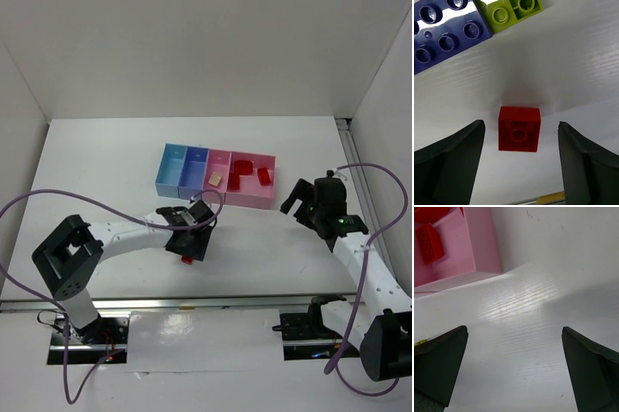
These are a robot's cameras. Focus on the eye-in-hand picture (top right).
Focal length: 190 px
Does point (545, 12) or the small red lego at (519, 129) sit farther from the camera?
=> Measured from the camera, the farther of point (545, 12) and the small red lego at (519, 129) is the small red lego at (519, 129).
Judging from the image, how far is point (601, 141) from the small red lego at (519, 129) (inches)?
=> In the real scene, point (601, 141) and the small red lego at (519, 129) are separated by 3.3 in, point to point.
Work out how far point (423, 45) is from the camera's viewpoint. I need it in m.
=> Point (423, 45) sits 0.109 m from the camera.
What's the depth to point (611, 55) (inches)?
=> Point (611, 55) is at a depth of 5.3 in.
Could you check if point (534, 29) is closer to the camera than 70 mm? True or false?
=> false
